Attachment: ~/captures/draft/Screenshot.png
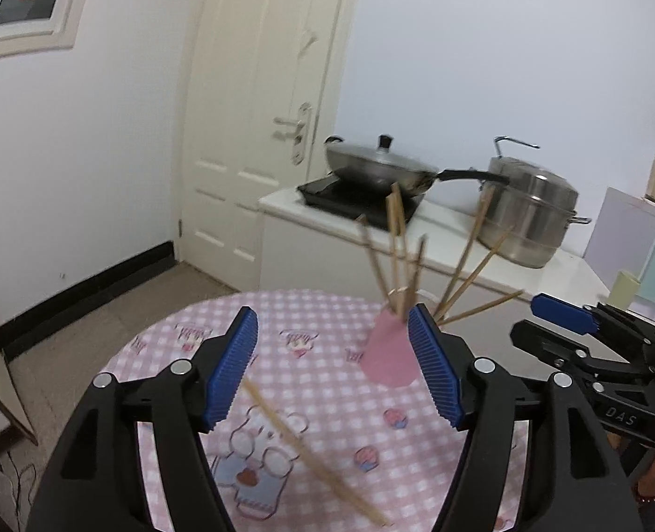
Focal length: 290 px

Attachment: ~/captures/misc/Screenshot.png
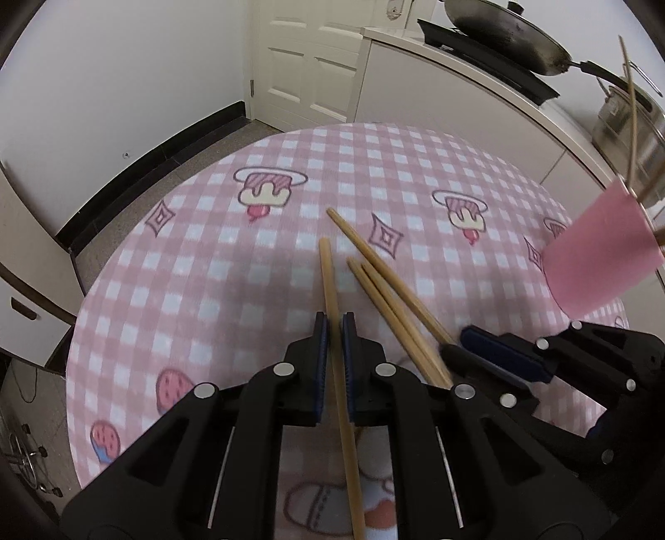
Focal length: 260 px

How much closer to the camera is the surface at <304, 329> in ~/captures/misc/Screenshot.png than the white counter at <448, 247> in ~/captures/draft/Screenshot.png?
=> 500 mm
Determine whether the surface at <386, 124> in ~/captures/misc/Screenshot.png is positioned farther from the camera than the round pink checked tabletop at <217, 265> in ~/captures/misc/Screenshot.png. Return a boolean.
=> true
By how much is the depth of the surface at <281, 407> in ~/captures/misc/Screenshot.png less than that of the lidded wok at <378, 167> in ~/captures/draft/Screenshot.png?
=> 561 mm
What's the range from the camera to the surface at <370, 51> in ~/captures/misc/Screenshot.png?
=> 353 mm
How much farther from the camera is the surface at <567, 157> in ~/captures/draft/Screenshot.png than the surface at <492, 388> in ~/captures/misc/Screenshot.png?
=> 598 mm
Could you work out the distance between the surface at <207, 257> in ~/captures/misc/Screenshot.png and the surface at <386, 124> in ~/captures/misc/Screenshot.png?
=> 212 mm
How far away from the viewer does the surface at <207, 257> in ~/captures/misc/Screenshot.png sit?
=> 137 mm
